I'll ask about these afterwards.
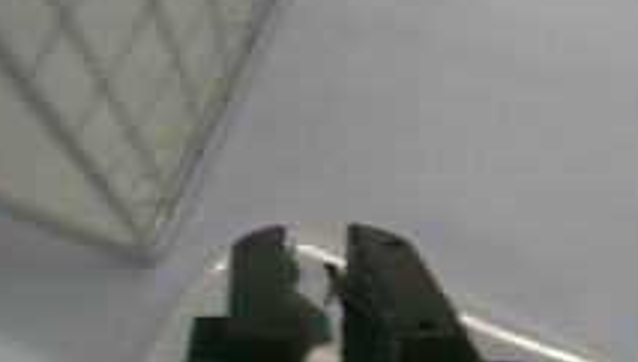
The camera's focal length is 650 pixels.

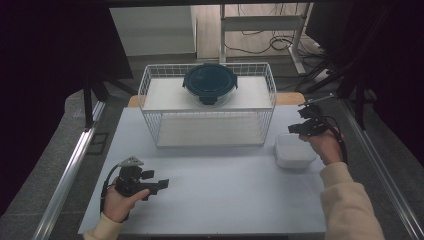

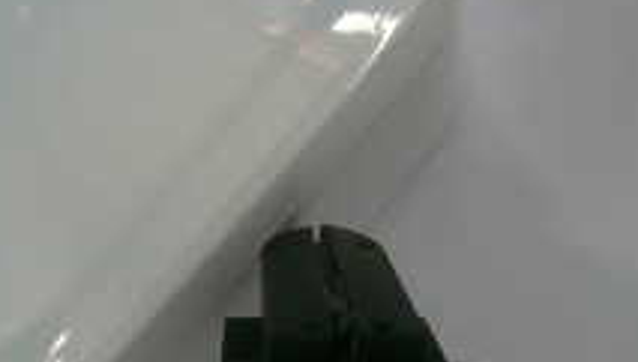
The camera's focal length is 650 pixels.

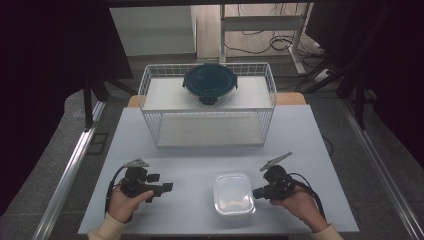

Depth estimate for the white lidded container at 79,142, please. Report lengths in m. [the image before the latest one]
0.14m
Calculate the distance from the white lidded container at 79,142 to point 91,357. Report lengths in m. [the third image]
0.05m
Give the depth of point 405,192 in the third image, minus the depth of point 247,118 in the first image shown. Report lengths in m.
-0.10m
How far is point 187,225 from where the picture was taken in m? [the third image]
0.12m
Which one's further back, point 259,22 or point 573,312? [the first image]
point 259,22
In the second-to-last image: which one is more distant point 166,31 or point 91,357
point 166,31
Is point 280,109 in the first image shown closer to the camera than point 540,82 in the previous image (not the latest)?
no
